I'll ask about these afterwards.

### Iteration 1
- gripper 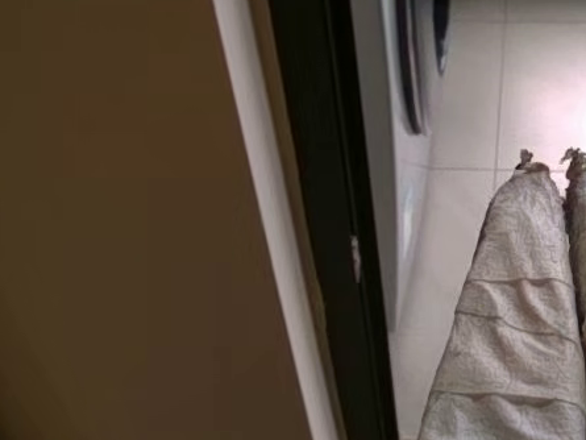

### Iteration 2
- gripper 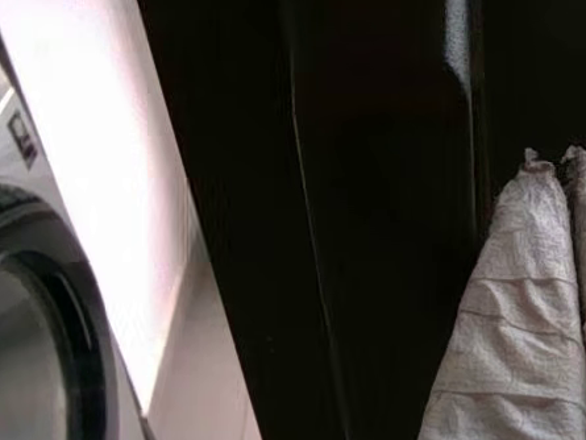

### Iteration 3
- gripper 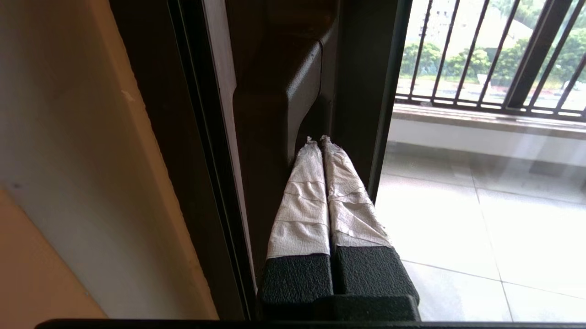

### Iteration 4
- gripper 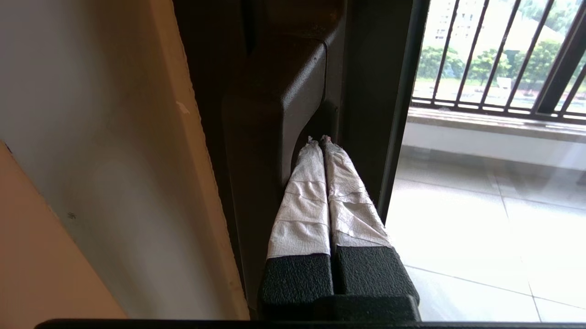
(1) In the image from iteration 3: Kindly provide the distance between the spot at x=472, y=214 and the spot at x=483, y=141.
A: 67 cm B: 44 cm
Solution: B: 44 cm
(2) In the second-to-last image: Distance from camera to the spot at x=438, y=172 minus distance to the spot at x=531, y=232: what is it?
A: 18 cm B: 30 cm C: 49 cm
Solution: B: 30 cm
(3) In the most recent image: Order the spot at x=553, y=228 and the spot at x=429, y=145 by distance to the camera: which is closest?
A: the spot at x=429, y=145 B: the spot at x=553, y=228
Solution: B: the spot at x=553, y=228
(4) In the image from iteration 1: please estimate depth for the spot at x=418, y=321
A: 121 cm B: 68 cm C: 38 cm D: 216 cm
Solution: A: 121 cm
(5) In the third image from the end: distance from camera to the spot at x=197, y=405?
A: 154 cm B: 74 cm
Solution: A: 154 cm
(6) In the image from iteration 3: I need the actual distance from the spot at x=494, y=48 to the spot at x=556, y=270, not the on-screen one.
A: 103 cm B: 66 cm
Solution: A: 103 cm
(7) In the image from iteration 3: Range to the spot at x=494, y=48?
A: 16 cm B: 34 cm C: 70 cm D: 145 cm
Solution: D: 145 cm
